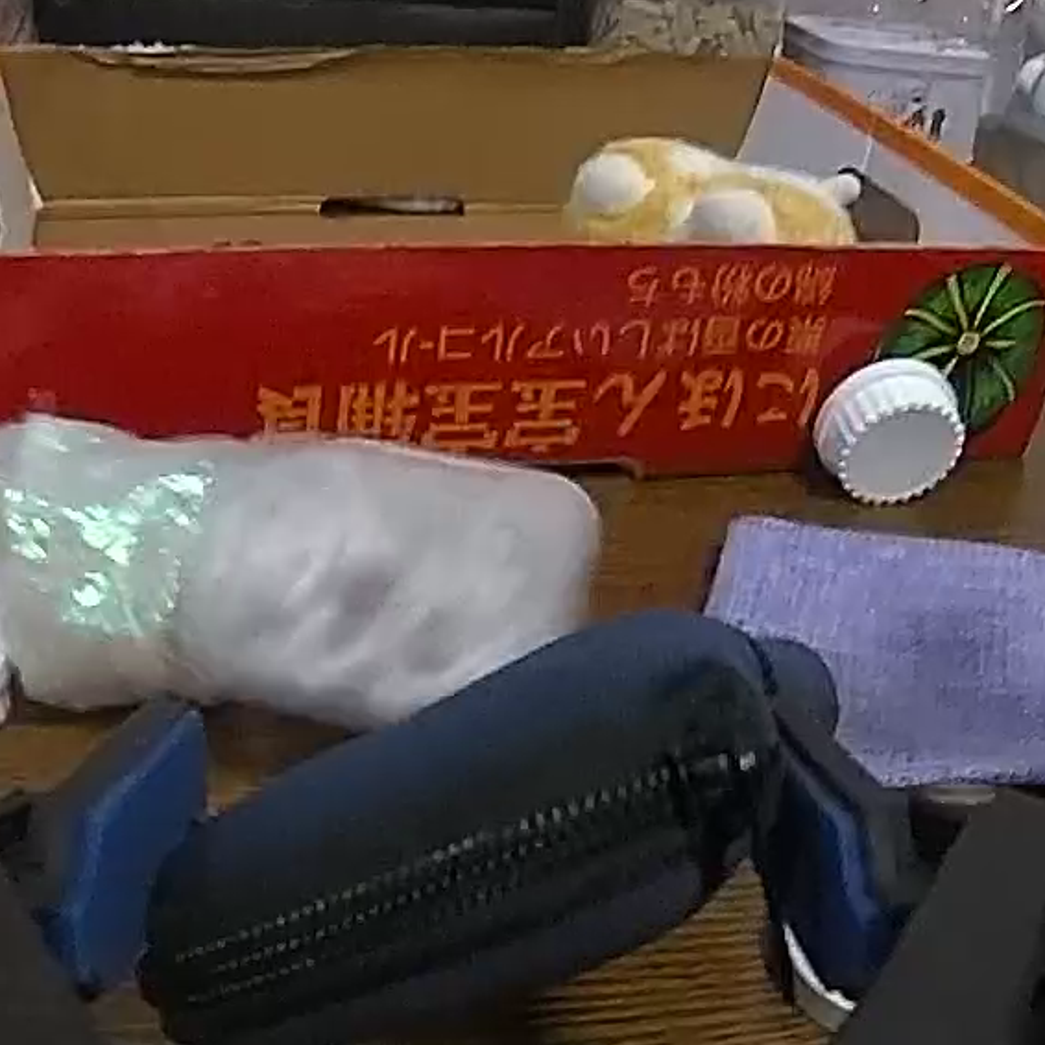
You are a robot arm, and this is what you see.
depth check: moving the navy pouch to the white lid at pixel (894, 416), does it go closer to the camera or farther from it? Farther.
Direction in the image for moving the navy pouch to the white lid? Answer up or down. Up.
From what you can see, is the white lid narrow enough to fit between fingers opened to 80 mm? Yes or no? Yes.
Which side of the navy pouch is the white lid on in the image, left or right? Right.
